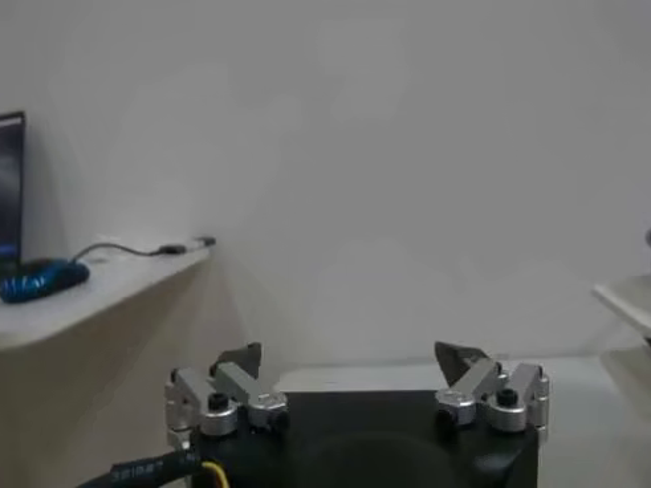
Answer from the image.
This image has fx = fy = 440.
The z-distance from the camera to the spot at (524, 236) is twenty-three inches.
The photo places the spot at (277, 422) at a depth of six inches.
From the viewpoint of this photo, the spot at (402, 159) is twenty-four inches away.
The spot at (560, 300) appears at a camera distance of twenty-four inches.
The camera is separated from the spot at (108, 281) by nineteen inches.
From the lens, the spot at (545, 165) is about twenty-three inches away.
